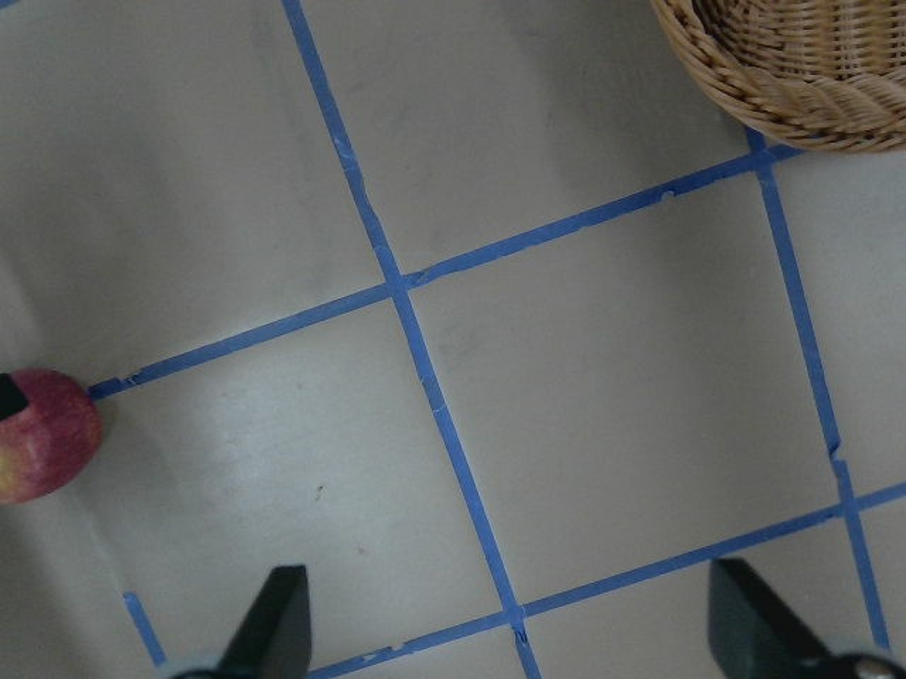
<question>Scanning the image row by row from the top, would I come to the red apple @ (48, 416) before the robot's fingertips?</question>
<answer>yes</answer>
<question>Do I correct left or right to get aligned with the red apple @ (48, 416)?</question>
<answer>left</answer>
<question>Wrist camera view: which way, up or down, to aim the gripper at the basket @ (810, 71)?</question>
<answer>up</answer>
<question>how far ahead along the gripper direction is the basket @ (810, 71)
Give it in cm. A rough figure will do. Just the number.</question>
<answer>24</answer>
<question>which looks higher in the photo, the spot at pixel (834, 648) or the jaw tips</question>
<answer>the jaw tips</answer>
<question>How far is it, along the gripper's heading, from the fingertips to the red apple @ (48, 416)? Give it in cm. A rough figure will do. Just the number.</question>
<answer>22</answer>
